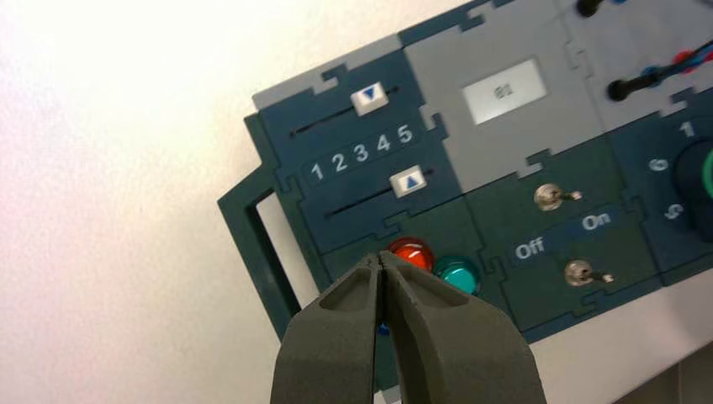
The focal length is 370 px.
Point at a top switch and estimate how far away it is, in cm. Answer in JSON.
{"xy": [370, 98], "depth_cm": 21.5}
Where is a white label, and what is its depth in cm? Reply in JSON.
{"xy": [513, 87], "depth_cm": 23.1}
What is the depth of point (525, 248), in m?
0.236
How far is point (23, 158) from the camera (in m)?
0.310
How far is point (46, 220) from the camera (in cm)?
31.4
